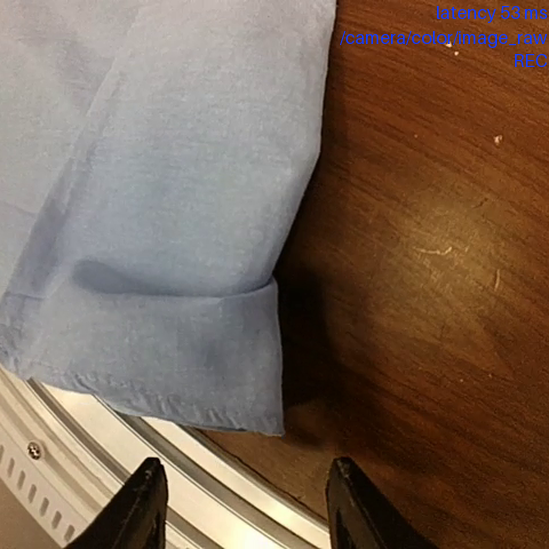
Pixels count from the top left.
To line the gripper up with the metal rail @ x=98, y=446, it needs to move 7 cm left.
